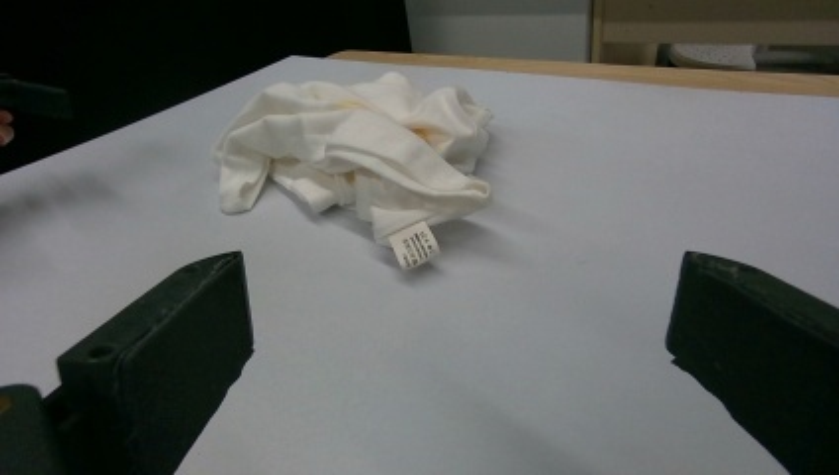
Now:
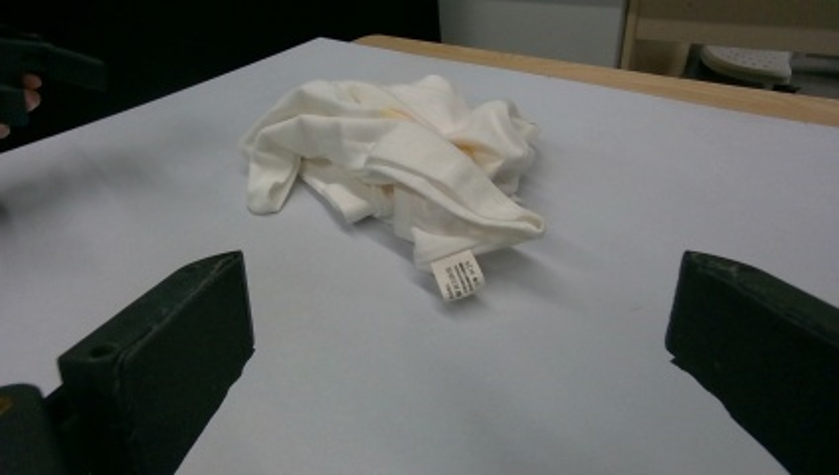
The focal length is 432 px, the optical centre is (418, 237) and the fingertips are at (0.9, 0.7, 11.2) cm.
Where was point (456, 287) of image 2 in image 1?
[412, 256]
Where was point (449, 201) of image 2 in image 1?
[401, 176]
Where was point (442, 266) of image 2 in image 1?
[399, 238]
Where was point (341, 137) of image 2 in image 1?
[303, 132]
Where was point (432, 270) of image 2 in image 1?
[390, 243]
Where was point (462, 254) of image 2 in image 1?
[416, 225]
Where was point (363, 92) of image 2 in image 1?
[322, 89]
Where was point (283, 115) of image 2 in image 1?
[250, 119]
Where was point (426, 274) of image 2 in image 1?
[385, 248]
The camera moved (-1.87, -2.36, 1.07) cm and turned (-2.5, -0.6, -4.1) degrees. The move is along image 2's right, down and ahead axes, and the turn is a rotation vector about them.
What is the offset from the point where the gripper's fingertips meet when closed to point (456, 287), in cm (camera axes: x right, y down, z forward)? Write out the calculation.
In image 1: (412, 256)
Lens distortion: small
Corrected for the turn = (412, 256) rotated by (2.5, 0.6, 4.1) degrees = (416, 237)
Parallax in y = 237 - 287 = -50 px
Pixels from centre = 237 - 237 = 0 px
Depth = (focal length * move down - pixels from centre * move ahead) / parallax = (432 * (-2.36) - 0 * 1.07) / (-50) = (-1019.52 - 0) / (-50) = -1019.52 / (-50) = 20.4 cm
Right of the camera = (x - centre x) * depth / focal length = (456 - 418) * 20.4 / 432 = 1.8 cm
Down from the camera = (y - centre y) * depth / focal length = (287 - 237) * 20.4 / 432 = 2.4 cm
From the fingertips = (right, down, depth) - fingertips = (1.8, 2.4, 20.4) - (0.9, 0.7, 11.2) = (0.9, 1.7, 9.2) cm
Between the fingers? no
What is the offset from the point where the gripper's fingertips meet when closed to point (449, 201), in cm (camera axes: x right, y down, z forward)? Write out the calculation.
In image 1: (401, 176)
Lens distortion: small
Corrected for the turn = (401, 176) rotated by (2.5, 0.6, 4.1) degrees = (411, 156)
Parallax in y = 156 - 201 = -45 px
Pixels from centre = 156 - 237 = -81 px
Depth = (focal length * move down - pixels from centre * move ahead) / parallax = (432 * (-2.36) - (-81) * 1.07) / (-45) = (-1019.52 - (-86.67)) / (-45) = -932.85 / (-45) = 20.7 cm
Right of the camera = (x - centre x) * depth / focal length = (449 - 418) * 20.7 / 432 = 1.5 cm
Down from the camera = (y - centre y) * depth / focal length = (201 - 237) * 20.7 / 432 = -1.7 cm
From the fingertips = (right, down, depth) - fingertips = (1.5, -1.7, 20.7) - (0.9, 0.7, 11.2) = (0.6, -2.4, 9.5) cm
Between the fingers? no
